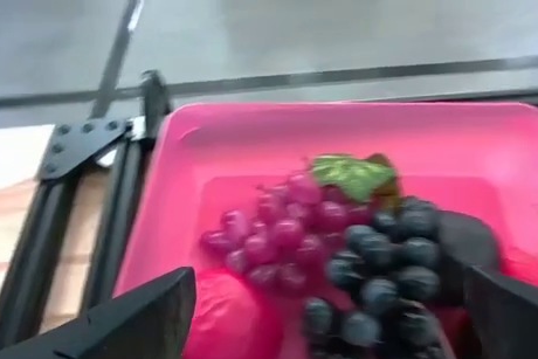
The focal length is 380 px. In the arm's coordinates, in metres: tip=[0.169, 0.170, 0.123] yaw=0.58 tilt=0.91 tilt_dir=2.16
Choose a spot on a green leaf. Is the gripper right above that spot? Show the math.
Green leaf: at (352, 175)
Where the gripper would land: (323, 355)
Error right in the picture ≈ 0.021 m
Error up in the picture ≈ 0.106 m
Picture right, in the arm's axes = (cos(yaw), sin(yaw)) = (cos(0.58), sin(0.58)) = (0.836, 0.548)
Picture up, in the arm's axes = (-sin(yaw), cos(yaw)) = (-0.548, 0.836)
Move = error right × picture right + error up × picture up = 0.021 × (0.836, 0.548) + 0.106 × (-0.548, 0.836) = (-0.041, 0.100) m
New position = tip + move = (0.169, 0.170) + (-0.041, 0.100) = (0.128, 0.270) m
Length of the move = √((-0.041)² + 0.100²) = 0.108 m
Lined up (within 0.02 m)? 0.108 ≥ 0.02, so no
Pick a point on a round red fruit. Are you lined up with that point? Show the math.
Round red fruit: at (230, 333)
Where the gripper would land: (323, 355)
Error right in the picture ≈ -0.046 m
Error up in the picture ≈ 0.009 m
Picture right, in the arm's axes = (cos(yaw), sin(yaw)) = (cos(0.58), sin(0.58)) = (0.836, 0.548)
Picture up, in the arm's axes = (-sin(yaw), cos(yaw)) = (-0.548, 0.836)
Move = error right × picture right + error up × picture up = -0.046 × (0.836, 0.548) + 0.009 × (-0.548, 0.836) = (-0.043, -0.018) m
New position = tip + move = (0.169, 0.170) + (-0.043, -0.018) = (0.126, 0.152) m
Length of the move = √((-0.043)² + (-0.018)²) = 0.047 m
Lined up (within 0.02 m)? 0.047 ≥ 0.02, so no
